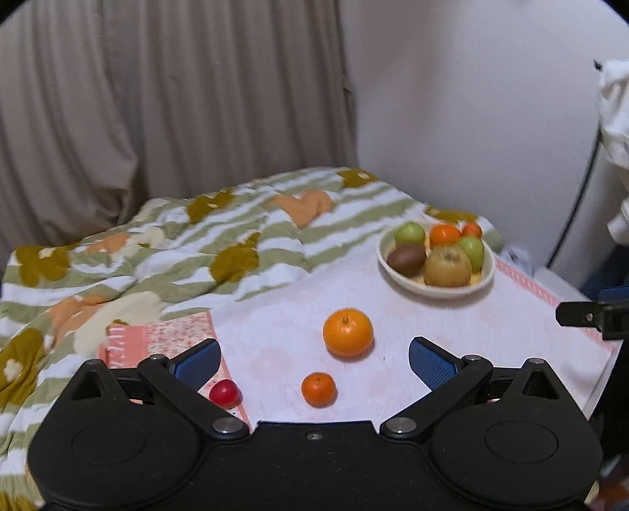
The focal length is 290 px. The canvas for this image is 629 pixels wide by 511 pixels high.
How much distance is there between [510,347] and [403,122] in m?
1.098

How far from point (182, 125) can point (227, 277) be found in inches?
34.71

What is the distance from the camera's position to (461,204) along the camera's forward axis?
102.9 cm

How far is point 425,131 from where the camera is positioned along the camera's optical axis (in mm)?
1026

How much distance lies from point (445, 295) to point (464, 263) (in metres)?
0.051

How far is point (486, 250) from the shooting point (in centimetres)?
43.3

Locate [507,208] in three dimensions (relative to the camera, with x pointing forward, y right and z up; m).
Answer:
(0.841, 0.668, 0.228)

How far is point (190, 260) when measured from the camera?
2.710ft

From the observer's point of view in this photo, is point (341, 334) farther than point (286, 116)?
No

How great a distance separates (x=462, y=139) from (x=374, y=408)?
3.262 ft

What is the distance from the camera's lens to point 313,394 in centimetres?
28.2

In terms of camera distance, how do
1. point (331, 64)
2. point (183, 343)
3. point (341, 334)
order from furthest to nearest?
point (331, 64), point (183, 343), point (341, 334)

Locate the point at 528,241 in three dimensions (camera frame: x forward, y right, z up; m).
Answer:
(0.806, 0.729, 0.112)

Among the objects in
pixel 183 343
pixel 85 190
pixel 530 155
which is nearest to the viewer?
pixel 183 343

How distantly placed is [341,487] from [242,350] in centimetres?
33.7

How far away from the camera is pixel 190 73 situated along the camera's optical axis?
3.300 ft

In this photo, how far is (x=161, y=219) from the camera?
1052mm

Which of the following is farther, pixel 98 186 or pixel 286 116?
pixel 286 116

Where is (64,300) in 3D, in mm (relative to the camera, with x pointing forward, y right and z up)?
(661, -776, -80)

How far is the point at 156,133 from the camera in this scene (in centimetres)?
107.4

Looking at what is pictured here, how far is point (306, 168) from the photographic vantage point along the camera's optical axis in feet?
5.208

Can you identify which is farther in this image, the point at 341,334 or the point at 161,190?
the point at 161,190

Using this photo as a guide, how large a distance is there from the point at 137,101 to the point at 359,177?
3.501 feet
